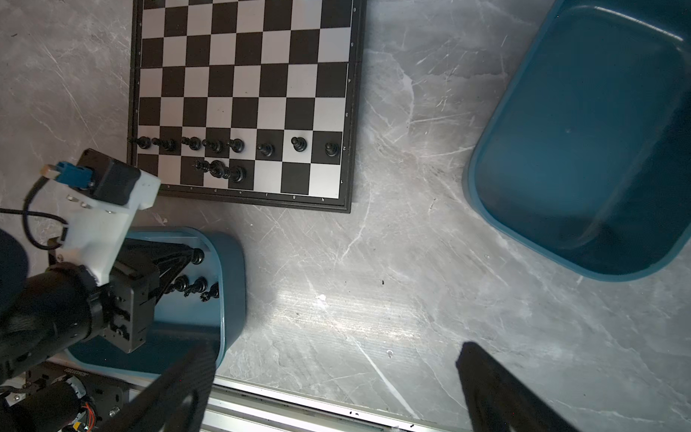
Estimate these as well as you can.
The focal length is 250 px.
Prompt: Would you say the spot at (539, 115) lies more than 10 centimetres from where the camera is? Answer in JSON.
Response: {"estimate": true}

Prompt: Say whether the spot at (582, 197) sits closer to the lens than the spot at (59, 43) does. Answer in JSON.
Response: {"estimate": true}

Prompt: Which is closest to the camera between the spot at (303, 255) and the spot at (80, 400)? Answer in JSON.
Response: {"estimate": "spot at (303, 255)"}

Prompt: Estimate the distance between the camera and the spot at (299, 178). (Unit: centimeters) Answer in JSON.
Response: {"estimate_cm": 29.6}

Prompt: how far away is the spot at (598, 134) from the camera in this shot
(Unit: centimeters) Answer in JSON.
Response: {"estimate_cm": 26.2}

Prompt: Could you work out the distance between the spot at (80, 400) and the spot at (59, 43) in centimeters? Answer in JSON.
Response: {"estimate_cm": 52.4}

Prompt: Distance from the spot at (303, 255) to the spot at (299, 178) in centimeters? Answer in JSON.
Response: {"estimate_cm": 9.2}

